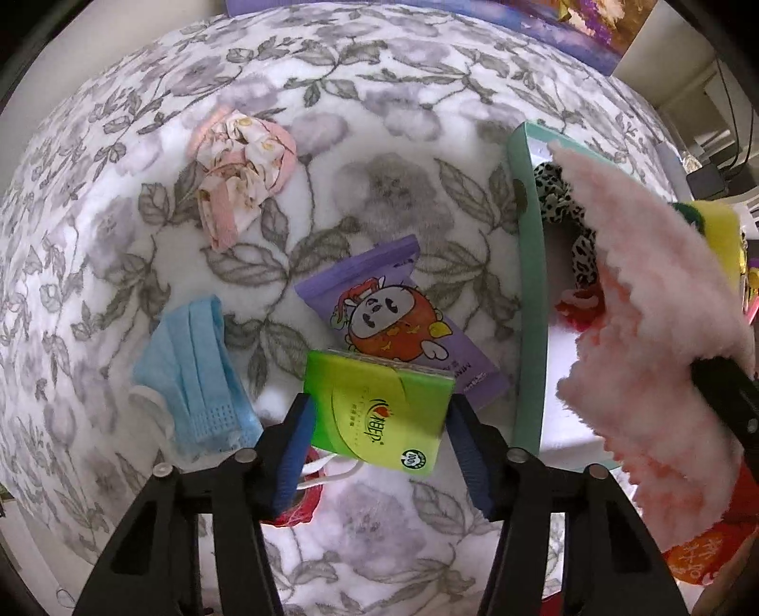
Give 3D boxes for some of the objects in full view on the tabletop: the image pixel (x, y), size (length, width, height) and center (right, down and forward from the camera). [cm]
- pink floral scrunchie: [246, 160], [10.2, 6.3, 3.1], [-7.9, -8.5, 14.4] cm

